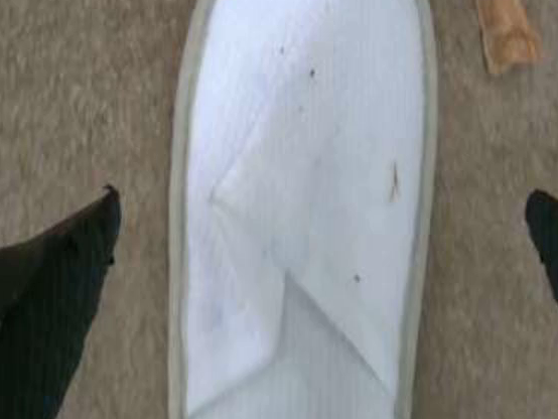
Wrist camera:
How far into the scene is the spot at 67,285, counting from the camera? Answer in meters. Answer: 0.096 meters.
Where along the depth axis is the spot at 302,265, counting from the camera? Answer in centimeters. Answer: 17.1 centimeters.
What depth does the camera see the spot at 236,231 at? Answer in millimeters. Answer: 171 millimeters.
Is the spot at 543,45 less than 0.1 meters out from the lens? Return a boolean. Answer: False
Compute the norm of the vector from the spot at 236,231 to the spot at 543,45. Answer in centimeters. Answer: 16.0 centimeters.
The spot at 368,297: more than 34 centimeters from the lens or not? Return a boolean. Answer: False
